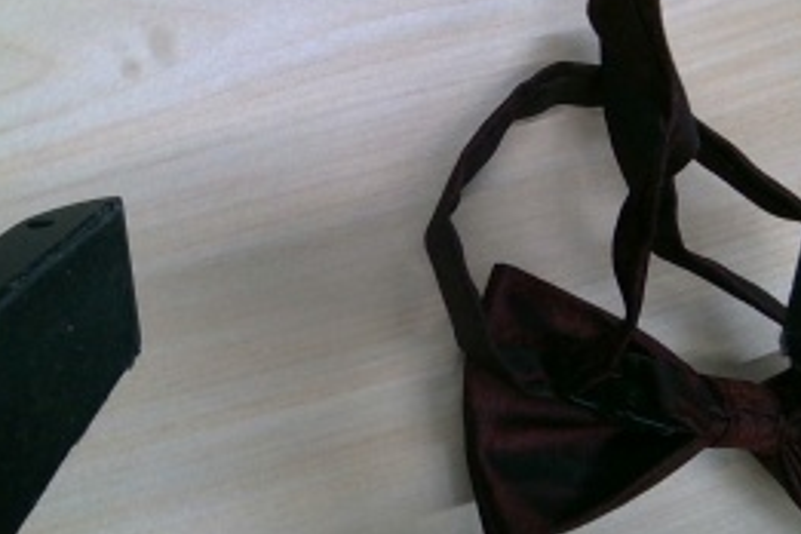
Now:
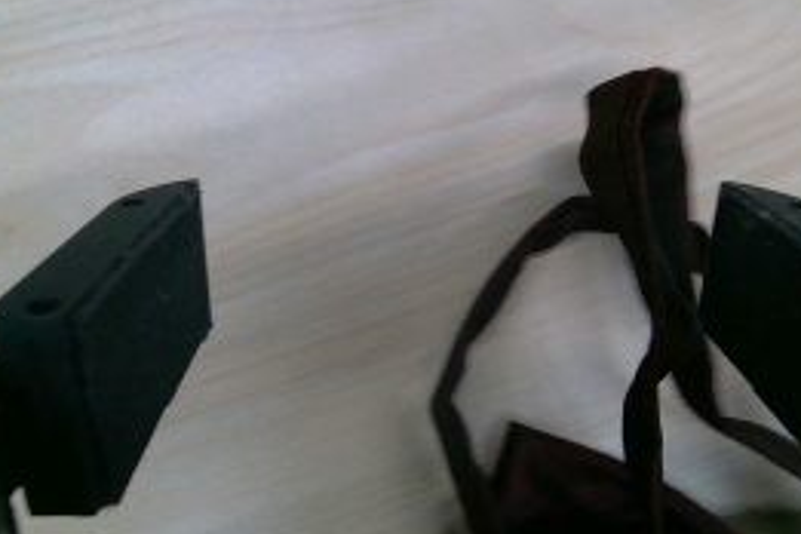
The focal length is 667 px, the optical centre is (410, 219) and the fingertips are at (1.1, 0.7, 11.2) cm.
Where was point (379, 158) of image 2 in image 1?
[386, 26]
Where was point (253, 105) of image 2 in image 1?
out of view
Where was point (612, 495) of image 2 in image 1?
[583, 328]
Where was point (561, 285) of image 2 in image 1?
[544, 150]
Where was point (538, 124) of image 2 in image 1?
[529, 10]
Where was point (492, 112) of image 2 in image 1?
out of view
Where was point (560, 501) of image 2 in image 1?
[536, 330]
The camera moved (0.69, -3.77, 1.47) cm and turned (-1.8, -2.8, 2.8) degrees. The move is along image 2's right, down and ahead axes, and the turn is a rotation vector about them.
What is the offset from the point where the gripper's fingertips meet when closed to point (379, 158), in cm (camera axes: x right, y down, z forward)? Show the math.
In image 1: (386, 26)
Lens distortion: small
Corrected for the turn = (386, 26) rotated by (1.8, 2.8, -2.8) degrees = (409, 4)
Parallax in y = 4 - 158 = -154 px
Pixels from centre = 4 - 219 = -215 px
Depth = (focal length * move down - pixels from centre * move ahead) / parallax = (667 * (-3.77) - (-215) * 1.47) / (-154) = (-2514.59 - (-316.05)) / (-154) = -2198.54 / (-154) = 14.3 cm
Right of the camera = (x - centre x) * depth / focal length = (379 - 410) * 14.3 / 667 = -0.7 cm
Down from the camera = (y - centre y) * depth / focal length = (158 - 219) * 14.3 / 667 = -1.3 cm
Offset = (right, down, depth) - fingertips = (-0.7, -1.3, 14.3) - (1.1, 0.7, 11.2) = (-1.8, -2.0, 3.1) cm
Between the fingers? no
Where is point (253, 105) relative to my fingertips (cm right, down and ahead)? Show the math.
In image 1: out of view, so can't triangulate
Depth by eye: about 14.1 cm
Right of the camera = (x - centre x) * depth / focal length = (253 - 410) * 14.1 / 667 = -3.3 cm
Down from the camera = (y - centre y) * depth / focal length = (105 - 219) * 14.1 / 667 = -2.4 cm
Offset = (right, down, depth) - fingertips = (-3.3, -2.4, 14.1) - (1.1, 0.7, 11.2) = (-4.4, -3.1, 2.9) cm
Between the fingers? no
